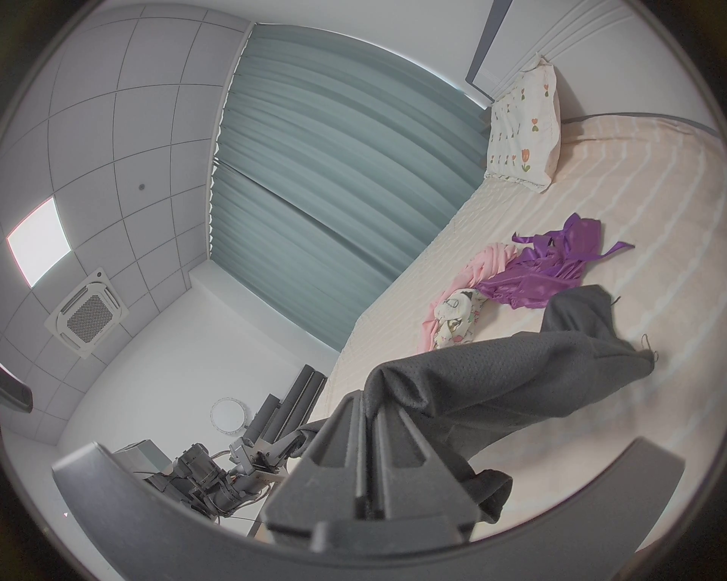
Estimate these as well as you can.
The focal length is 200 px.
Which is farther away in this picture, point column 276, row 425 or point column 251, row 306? point column 251, row 306
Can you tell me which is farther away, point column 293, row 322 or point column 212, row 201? Point column 293, row 322 sits farther back.
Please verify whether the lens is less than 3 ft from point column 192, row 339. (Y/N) N.
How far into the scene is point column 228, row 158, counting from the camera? 5.5 ft, roughly.
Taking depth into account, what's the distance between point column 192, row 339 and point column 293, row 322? Just about 5.4 ft.
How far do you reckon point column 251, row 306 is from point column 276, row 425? Roughly 5.8 ft in a straight line.
